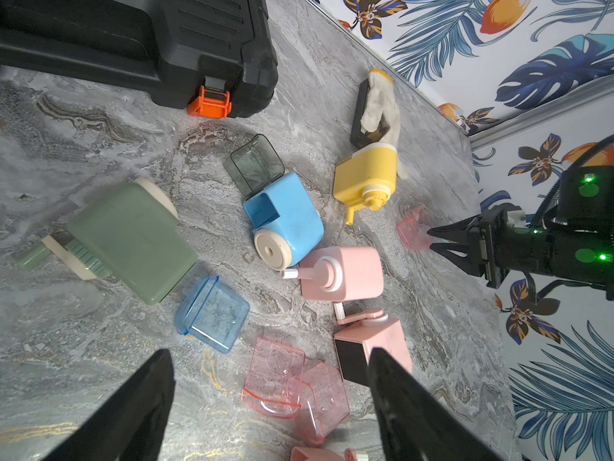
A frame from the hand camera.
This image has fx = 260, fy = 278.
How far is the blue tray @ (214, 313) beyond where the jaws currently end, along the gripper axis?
0.110 meters

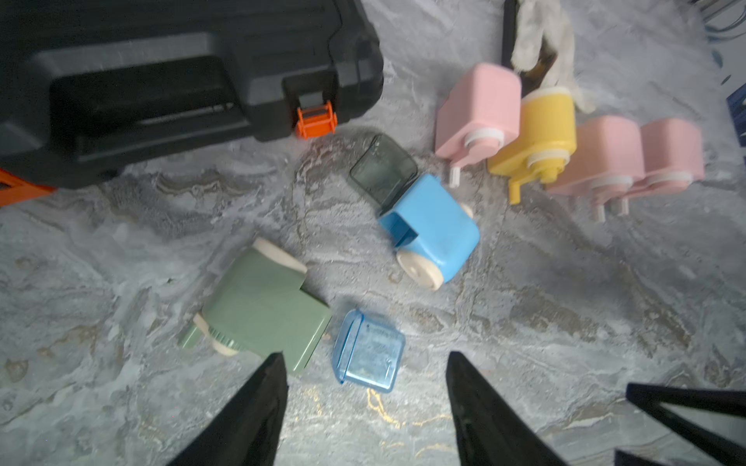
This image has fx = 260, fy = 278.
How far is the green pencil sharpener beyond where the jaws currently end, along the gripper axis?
0.075 meters

